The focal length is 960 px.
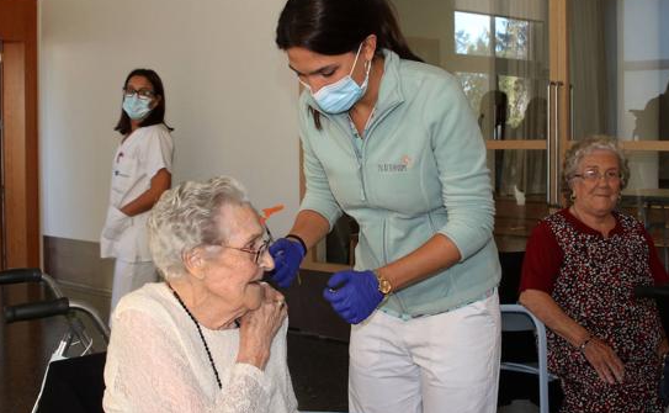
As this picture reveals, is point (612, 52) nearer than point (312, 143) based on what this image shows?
No

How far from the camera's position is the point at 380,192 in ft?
6.86

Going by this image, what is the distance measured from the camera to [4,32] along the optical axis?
8.26m

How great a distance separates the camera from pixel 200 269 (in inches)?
71.5

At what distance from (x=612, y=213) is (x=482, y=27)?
7.30 ft

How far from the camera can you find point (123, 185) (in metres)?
4.87

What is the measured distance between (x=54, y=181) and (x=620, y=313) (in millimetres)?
6612

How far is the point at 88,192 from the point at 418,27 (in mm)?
3885

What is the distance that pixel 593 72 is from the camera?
4.49 m

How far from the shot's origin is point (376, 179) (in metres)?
2.09

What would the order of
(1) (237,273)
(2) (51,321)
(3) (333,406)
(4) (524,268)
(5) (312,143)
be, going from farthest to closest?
(2) (51,321) > (3) (333,406) > (4) (524,268) > (5) (312,143) > (1) (237,273)

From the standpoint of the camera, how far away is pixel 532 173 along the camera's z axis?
471 centimetres

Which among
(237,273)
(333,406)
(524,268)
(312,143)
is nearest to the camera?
(237,273)

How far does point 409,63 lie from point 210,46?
4.65m

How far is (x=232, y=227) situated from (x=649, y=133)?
2.95m

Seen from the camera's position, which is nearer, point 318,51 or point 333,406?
point 318,51

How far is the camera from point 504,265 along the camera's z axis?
10.8 feet

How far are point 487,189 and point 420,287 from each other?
0.85 ft

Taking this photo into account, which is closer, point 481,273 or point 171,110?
point 481,273

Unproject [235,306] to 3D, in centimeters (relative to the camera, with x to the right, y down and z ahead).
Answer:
(-19, 19, 183)

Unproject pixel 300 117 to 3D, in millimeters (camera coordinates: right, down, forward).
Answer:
(-84, -216, 2329)

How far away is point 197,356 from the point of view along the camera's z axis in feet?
5.73

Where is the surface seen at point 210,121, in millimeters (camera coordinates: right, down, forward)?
(-858, -586, 6611)
